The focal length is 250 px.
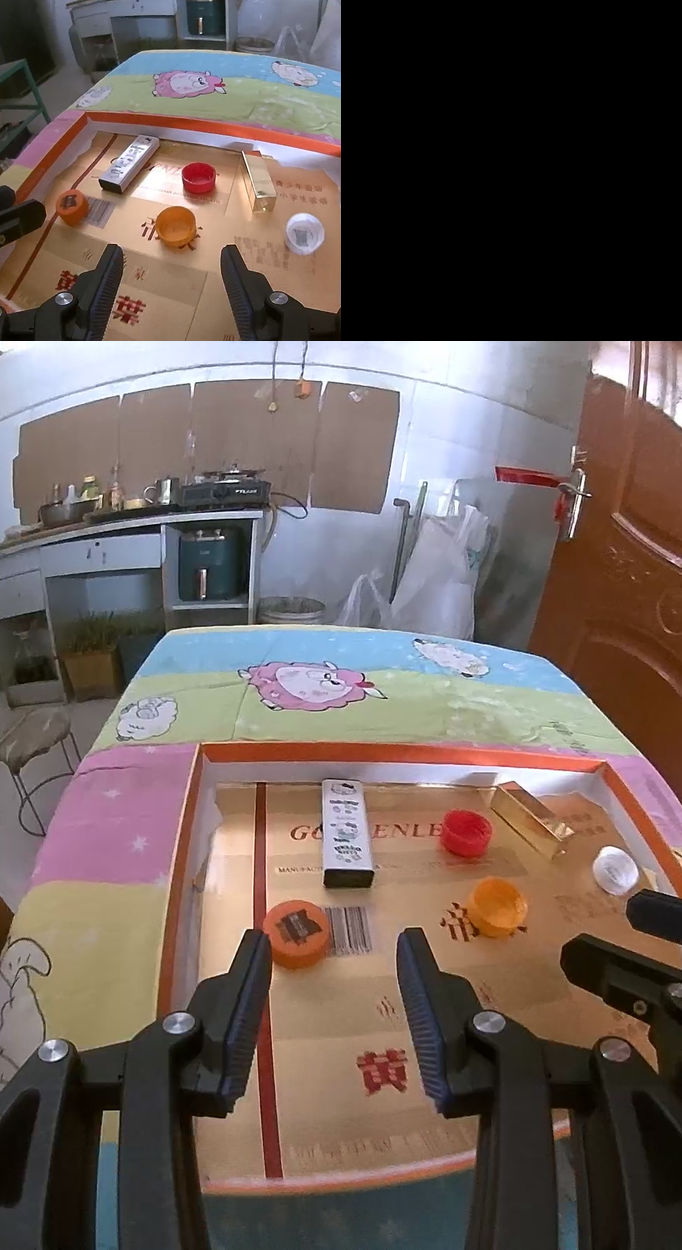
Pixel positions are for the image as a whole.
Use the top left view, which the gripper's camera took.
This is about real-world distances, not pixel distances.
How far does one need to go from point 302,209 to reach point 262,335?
153 millimetres

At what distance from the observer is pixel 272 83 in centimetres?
36.3

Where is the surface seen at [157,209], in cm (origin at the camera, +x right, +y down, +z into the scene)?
(-1.1, 3.3, 20.8)

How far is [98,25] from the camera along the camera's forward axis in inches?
62.24

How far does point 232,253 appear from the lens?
10.6 cm

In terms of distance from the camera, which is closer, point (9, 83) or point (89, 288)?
point (89, 288)

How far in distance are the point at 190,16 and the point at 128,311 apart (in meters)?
1.711

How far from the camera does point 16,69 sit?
1.196 m

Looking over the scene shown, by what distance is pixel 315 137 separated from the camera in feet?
0.863

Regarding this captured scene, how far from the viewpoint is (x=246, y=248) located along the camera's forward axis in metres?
0.172

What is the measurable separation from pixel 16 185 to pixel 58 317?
247 millimetres

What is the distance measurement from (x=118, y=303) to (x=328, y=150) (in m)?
0.228

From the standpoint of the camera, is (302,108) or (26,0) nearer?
(302,108)

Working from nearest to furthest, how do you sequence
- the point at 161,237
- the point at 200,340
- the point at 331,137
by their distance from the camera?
the point at 200,340 < the point at 161,237 < the point at 331,137

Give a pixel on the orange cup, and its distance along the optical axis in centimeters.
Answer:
(177, 225), 18.4 centimeters

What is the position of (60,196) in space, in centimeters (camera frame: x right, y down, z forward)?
(-10.4, 2.3, 21.8)

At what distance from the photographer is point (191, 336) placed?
0.136 meters

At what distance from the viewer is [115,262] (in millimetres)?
103
